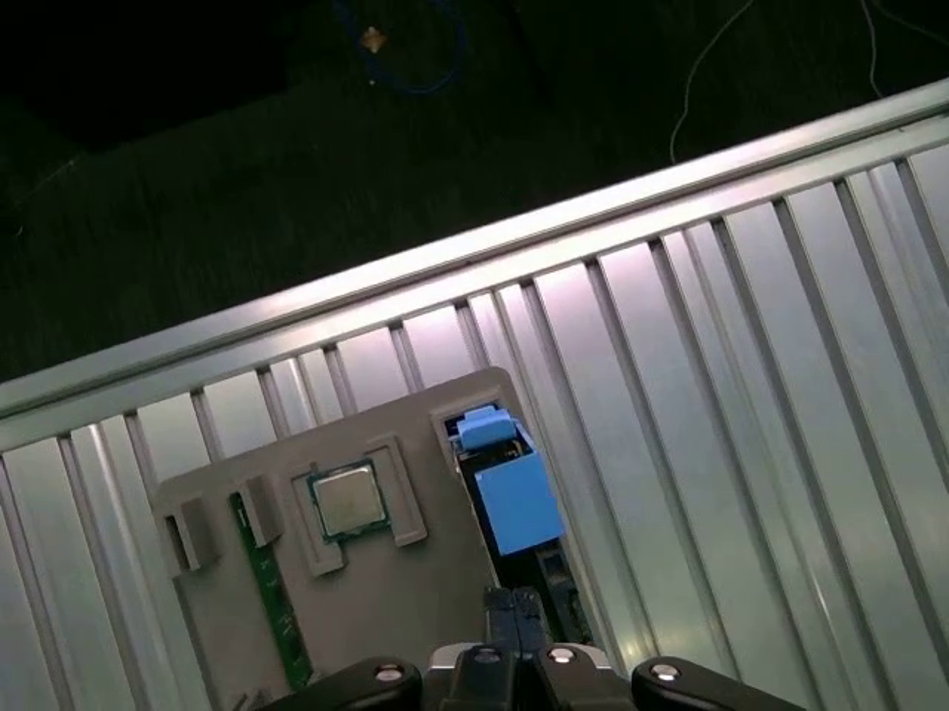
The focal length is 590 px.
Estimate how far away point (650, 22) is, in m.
1.22
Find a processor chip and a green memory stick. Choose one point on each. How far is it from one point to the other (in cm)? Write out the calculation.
Processor chip: pixel (344, 502), depth: about 31.0 cm
Green memory stick: pixel (269, 594), depth: about 30.0 cm
Gap across the image: about 5.9 cm
Depth gap = 31.0 - 30.0 = 1.0 cm
Straight-line distance = sqrt(gap across the image^2 + depth gap^2) = sqrt(5.9^2 + 1.0^2) = 6.0 cm
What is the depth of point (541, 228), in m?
0.34
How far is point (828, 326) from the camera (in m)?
0.34
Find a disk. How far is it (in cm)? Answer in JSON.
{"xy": [512, 496], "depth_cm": 17.4}
